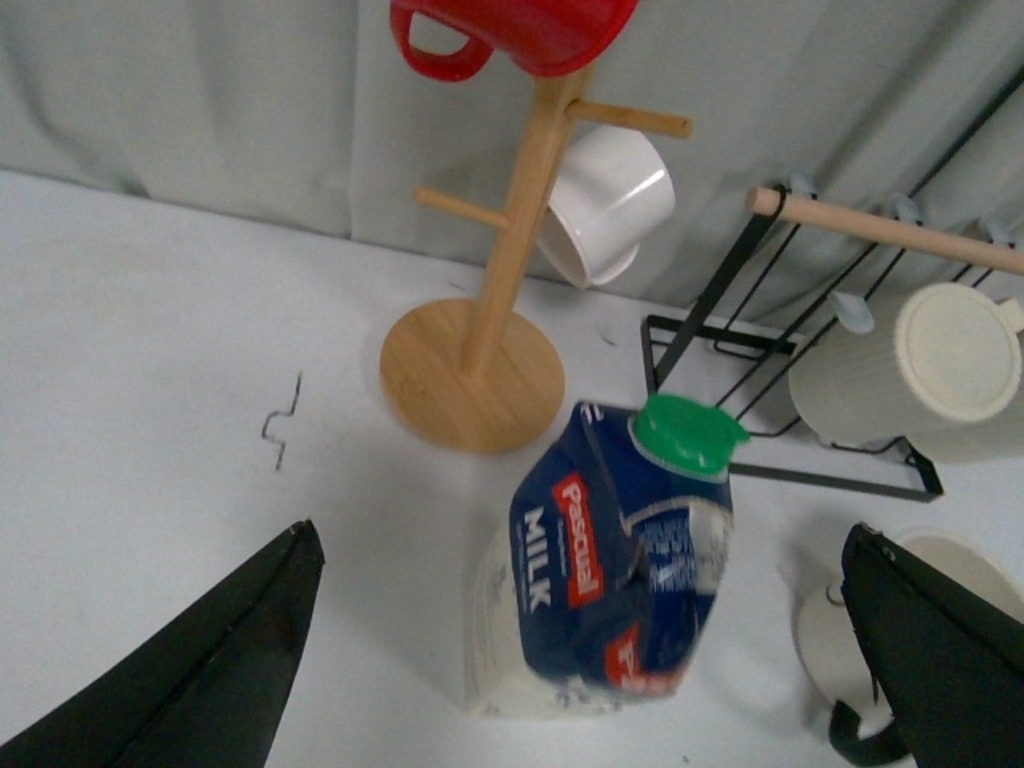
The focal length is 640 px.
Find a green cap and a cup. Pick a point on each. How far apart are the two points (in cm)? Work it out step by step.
Green cap: pixel (692, 436), depth ≈ 18.6 cm
Cup: pixel (613, 192), depth ≈ 33.2 cm
Gap in the image plane ≈ 11.7 cm
Depth gap = 33.2 − 18.6 = 14.6 cm
Distance = √(gap in the image plane² + depth gap²) = √(11.7² + 14.6²) = 18.7 cm
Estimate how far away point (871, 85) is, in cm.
35.3
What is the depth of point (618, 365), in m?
0.48
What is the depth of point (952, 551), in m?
0.35
